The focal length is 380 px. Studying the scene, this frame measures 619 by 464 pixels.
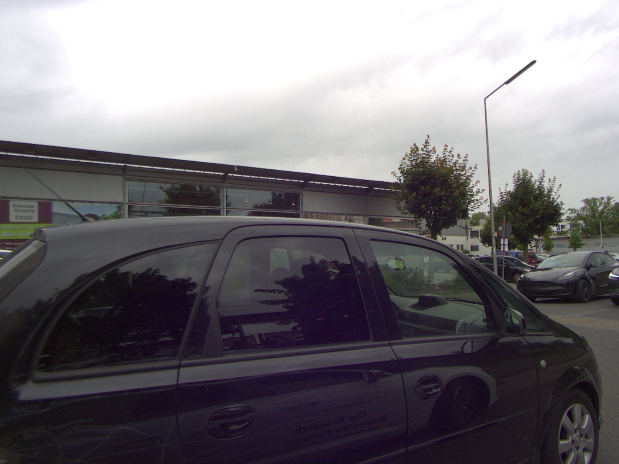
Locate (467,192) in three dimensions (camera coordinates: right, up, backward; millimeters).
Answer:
(6818, 1622, -16227)

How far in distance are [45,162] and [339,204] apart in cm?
1210

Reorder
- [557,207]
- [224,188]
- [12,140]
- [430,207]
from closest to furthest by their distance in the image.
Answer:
[12,140] → [430,207] → [224,188] → [557,207]

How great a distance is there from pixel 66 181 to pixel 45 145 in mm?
1246

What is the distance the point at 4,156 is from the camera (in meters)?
12.9

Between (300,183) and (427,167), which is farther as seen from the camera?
(300,183)

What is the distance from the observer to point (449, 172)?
17490 mm

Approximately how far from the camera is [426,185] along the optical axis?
16795 millimetres

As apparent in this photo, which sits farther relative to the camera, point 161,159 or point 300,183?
point 300,183

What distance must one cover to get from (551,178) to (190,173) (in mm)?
20446

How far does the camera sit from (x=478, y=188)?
16.9m

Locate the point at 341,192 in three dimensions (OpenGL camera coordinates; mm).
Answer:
(1644, 1913, -19211)

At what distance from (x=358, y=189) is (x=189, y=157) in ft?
29.0

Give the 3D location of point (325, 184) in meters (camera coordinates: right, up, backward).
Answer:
(0.84, 2.25, -18.80)

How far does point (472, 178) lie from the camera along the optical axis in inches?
680

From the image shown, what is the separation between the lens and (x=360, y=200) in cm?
1976

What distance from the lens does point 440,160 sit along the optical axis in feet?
57.0

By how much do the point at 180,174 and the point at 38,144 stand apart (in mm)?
4643

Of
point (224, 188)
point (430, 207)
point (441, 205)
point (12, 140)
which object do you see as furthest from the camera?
point (224, 188)

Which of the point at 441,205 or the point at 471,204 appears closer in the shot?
the point at 441,205

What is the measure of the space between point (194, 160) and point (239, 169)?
2079mm

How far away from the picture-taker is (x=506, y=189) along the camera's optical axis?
24.1 m

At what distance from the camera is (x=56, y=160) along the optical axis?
13529mm
